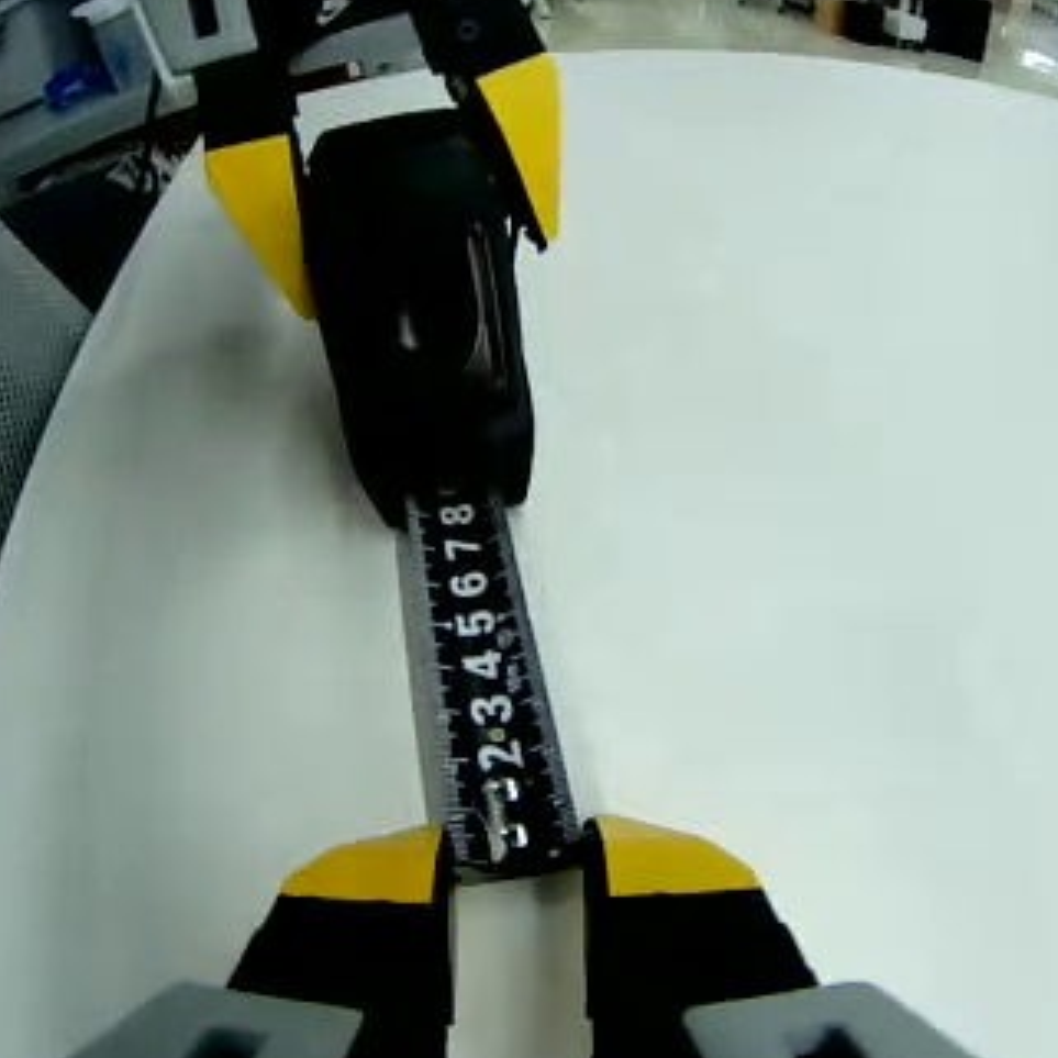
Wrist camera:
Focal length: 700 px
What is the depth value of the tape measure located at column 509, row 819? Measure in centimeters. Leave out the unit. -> 11.3
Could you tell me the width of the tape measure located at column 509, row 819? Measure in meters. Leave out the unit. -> 0.024
